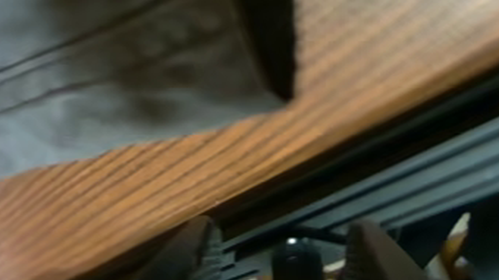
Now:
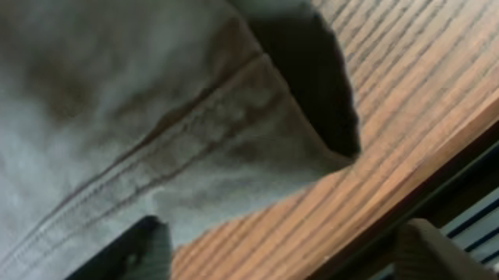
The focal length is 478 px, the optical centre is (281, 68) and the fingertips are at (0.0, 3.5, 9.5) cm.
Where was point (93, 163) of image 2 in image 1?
[1, 53]
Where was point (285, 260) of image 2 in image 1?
[176, 197]
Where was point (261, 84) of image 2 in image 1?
[212, 8]
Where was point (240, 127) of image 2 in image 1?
[180, 47]
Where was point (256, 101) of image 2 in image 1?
[202, 25]
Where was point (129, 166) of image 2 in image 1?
[44, 65]
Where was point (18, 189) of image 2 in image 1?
out of view
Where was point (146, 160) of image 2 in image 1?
[64, 62]
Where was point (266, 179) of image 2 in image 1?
[193, 107]
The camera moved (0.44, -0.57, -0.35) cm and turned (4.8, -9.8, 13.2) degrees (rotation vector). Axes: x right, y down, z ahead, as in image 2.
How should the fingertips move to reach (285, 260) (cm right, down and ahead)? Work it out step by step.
In image 1: (176, 197)
Lens distortion: small
Without the rotation = (176, 197) rotated by (-4.8, 9.8, -13.2) degrees = (294, 250)
Parallax in y = 250 - 260 = -10 px
Pixels from centre = 250 - 68 = 182 px
Depth = (focal length × move down - pixels from centre × move ahead) / parallax = (478 × (-0.57) - 182 × (-0.35)) / (-10) = (-272.46 - (-63.7)) / (-10) = -208.76 / (-10) = 20.9 cm
Right of the camera = (x - centre x) × depth / focal length = (285 - 281) × 20.9 / 478 = 0.2 cm
Down from the camera = (y - centre y) × depth / focal length = (260 - 68) × 20.9 / 478 = 8.4 cm
From the fingertips = (right, down, depth) - fingertips = (0.2, 8.4, 20.9) - (0.0, 3.5, 9.5) = (0.2, 4.9, 11.4) cm
Is that point where the fingertips would close? no
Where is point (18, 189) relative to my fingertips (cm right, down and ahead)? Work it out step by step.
In image 1: out of view, so can't triangulate
Depth by eye ≈ 14.4 cm
Right of the camera = (x - centre x) × depth / focal length = (18 - 281) × 14.4 / 478 = -7.9 cm
Down from the camera = (y - centre y) × depth / focal length = (189 - 68) × 14.4 / 478 = 3.6 cm
From the fingertips = (right, down, depth) - fingertips = (-7.9, 3.6, 14.4) - (0.0, 3.5, 9.5) = (-7.9, 0.1, 4.9) cm
Is that point where the fingertips would close? no
